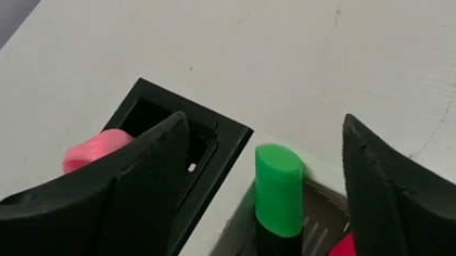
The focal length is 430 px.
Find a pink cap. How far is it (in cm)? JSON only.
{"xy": [111, 140], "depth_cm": 22.4}
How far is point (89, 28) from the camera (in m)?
0.64
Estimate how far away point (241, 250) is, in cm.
19.5
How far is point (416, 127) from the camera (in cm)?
30.9
